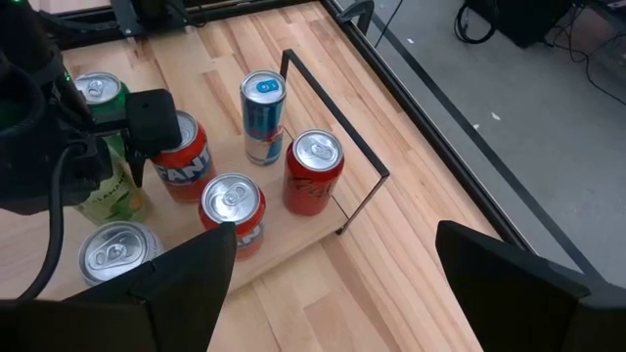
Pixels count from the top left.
1. Reading the image line by line, starting at the top like a page of text, which of the orange Fanta can near (186, 155) or the silver-topped can near (116, 248) comes later?
the silver-topped can
2. In top-left-origin pixel coordinates, would checking whether the y of the orange Fanta can near (186, 155) is below the y of the silver-topped can near (116, 248) numerically return true?
yes
3. Pushing the silver-topped can near (116, 248) from its left side in the image, would it travel toward the edge or the middle of the photo?
the middle
4. When the silver-topped can near (116, 248) and the red can near (313, 171) are slid together sideways, which edge of the silver-topped can near (116, 248) makes contact, left or right?
right
5. If I poke the orange Fanta can near (186, 155) on its right side, will it slide toward the centre of the photo?
no
6. Would telling the robot to swing its gripper rightward in the camera frame send it away from it or toward it, with respect to the red-white can near (233, 204)?
away from it
